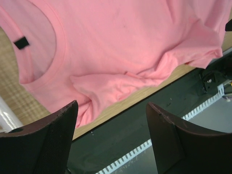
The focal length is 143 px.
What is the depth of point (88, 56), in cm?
28.8
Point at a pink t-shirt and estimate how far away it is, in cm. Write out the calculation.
Pixel: (119, 43)
Edge pixels: (17, 63), (208, 63)
Size in the image = 208 - 17 = 191 px
Physical size ≈ 43.6 cm
Distance from the camera = focal length · physical size / size in the image = 143 · 43.6 / 191 = 32.6 cm
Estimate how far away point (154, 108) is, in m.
0.123
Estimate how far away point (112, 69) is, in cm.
30.9
